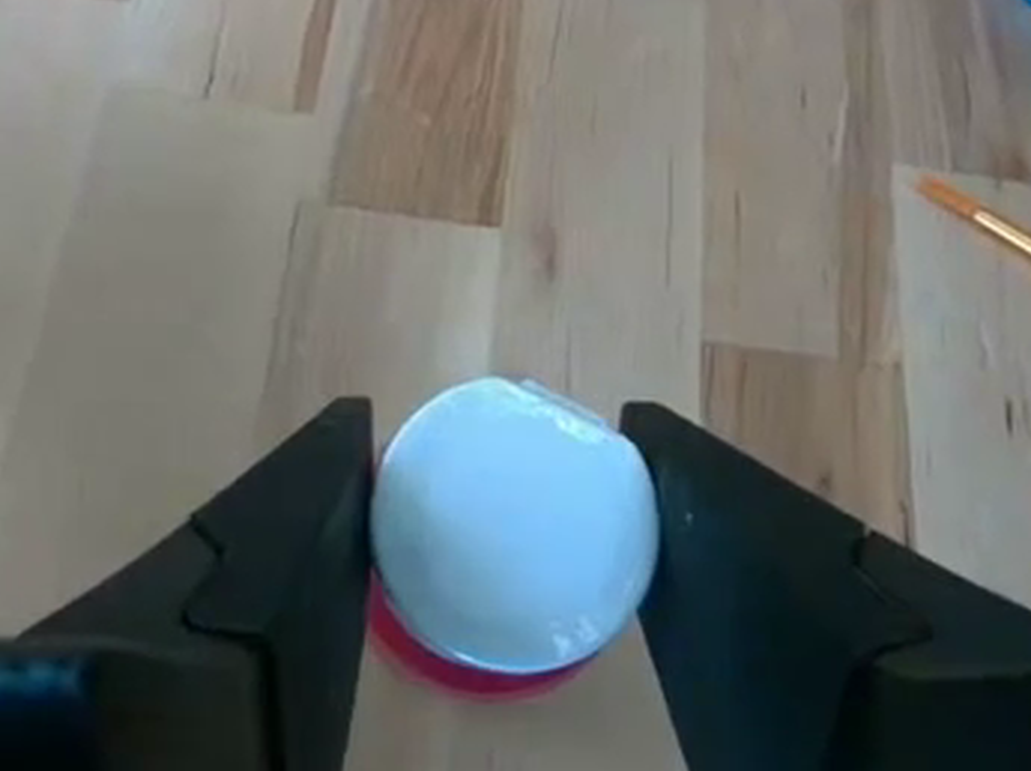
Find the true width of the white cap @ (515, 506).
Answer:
From the image, the width of the white cap @ (515, 506) is estimated at 2.6 cm.
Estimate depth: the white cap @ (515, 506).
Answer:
The estimated depth of the white cap @ (515, 506) from the camera is 8.6 cm.
